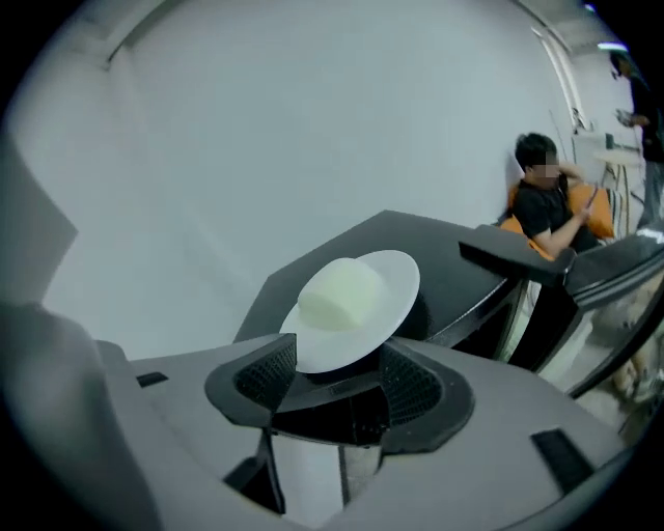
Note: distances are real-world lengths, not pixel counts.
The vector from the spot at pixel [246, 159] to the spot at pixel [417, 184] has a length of sixty-two centimetres.
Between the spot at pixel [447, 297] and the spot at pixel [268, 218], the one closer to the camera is the spot at pixel [447, 297].
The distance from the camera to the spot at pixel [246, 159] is forty-three centimetres.
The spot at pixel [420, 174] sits fifty centimetres from the camera.
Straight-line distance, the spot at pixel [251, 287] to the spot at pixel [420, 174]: seventy-nine centimetres.
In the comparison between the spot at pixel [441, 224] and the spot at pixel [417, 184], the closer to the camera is the spot at pixel [441, 224].
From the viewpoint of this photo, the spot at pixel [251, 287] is fifty-eight centimetres away.
